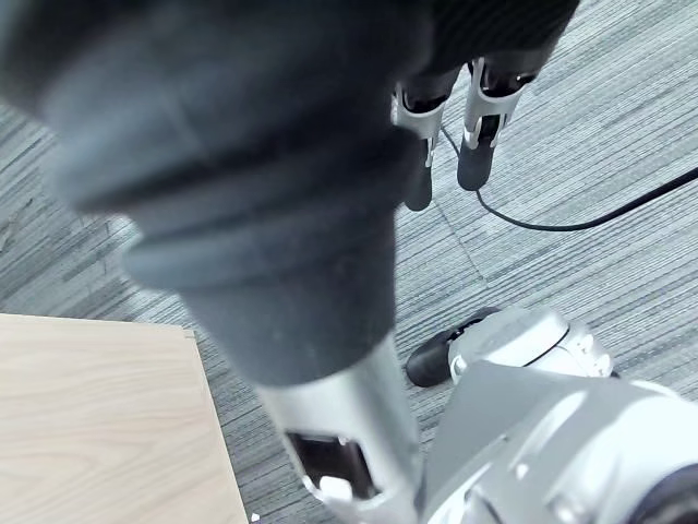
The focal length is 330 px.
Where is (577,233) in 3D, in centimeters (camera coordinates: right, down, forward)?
(38.4, -6.8, 53.2)

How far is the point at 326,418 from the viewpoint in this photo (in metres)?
0.07

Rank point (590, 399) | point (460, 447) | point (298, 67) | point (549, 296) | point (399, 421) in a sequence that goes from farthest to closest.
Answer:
point (549, 296) → point (460, 447) → point (590, 399) → point (399, 421) → point (298, 67)

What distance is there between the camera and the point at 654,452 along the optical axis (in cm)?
9.1

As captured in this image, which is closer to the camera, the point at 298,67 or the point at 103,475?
the point at 298,67

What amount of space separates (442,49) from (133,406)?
621 mm

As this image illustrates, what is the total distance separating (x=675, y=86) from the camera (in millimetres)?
525

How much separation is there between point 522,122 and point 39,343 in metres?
0.81

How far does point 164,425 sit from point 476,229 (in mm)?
630

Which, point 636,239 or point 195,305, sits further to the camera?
point 636,239

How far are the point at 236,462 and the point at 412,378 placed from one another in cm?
38.2

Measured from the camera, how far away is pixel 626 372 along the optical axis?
0.49m

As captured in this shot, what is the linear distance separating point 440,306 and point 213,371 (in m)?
0.47

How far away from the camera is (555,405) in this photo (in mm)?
113

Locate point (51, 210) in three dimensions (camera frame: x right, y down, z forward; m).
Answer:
(-0.774, -0.176, 0.890)

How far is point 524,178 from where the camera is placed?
22.36 inches

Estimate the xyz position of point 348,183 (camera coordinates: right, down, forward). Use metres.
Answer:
(0.001, -0.015, 0.053)

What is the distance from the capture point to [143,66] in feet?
0.14

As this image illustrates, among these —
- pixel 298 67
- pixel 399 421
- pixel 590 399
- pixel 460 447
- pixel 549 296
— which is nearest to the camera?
pixel 298 67

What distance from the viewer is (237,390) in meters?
0.66

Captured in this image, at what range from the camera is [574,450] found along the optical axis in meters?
0.10

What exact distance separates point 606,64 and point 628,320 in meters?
0.43

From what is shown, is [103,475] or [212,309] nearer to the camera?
[212,309]
